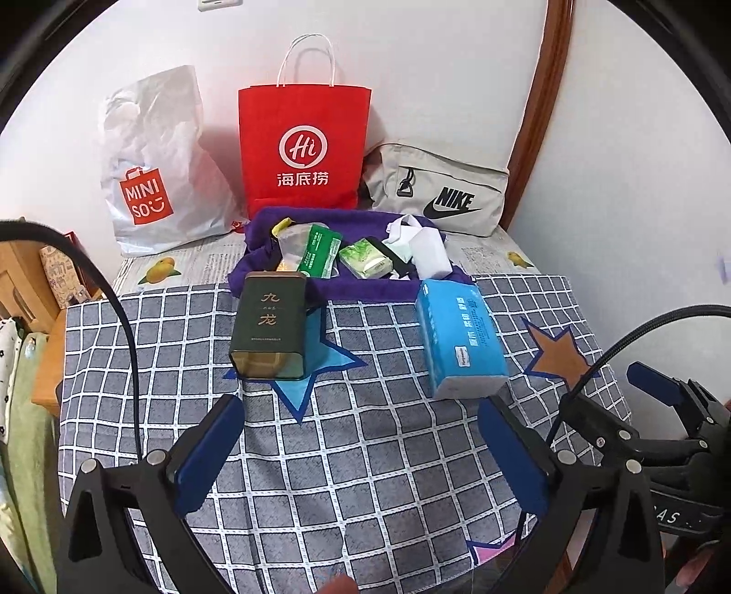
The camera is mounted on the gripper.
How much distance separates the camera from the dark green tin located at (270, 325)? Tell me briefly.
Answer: Estimated at 28.7 cm.
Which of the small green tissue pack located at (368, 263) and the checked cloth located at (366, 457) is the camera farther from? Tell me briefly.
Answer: Looks like the small green tissue pack.
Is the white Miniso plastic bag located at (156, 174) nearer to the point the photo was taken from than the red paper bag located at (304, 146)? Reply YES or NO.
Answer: YES
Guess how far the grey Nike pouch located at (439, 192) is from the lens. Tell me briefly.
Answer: Maybe 52.1 cm.
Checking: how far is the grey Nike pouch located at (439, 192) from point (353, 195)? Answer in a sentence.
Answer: It's about 17.7 cm.
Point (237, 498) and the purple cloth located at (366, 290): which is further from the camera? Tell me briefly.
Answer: The purple cloth located at (366, 290), I'd say.
